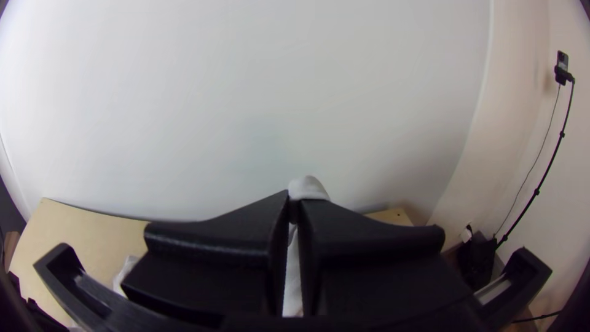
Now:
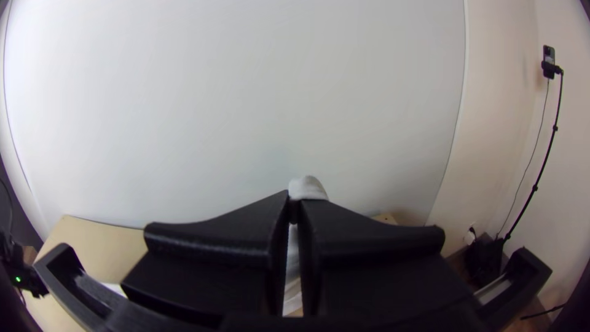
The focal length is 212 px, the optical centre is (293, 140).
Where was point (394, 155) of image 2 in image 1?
[410, 146]
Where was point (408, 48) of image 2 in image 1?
[436, 31]
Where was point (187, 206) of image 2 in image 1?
[172, 193]
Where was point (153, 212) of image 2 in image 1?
[137, 199]
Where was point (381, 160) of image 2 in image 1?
[397, 150]
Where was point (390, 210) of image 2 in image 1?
[397, 205]
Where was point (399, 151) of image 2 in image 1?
[416, 142]
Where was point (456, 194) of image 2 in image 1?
[460, 192]
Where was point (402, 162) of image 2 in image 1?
[417, 154]
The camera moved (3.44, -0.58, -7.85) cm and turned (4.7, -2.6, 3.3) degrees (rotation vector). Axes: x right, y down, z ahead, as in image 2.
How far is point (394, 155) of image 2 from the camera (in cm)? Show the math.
Same point in image 1: (410, 146)
Lens distortion: too large to triangulate
Depth by eye ≈ 51.0 cm
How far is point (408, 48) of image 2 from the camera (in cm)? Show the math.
Same point in image 1: (436, 31)
Lens distortion: too large to triangulate
Depth by eye ≈ 40.8 cm
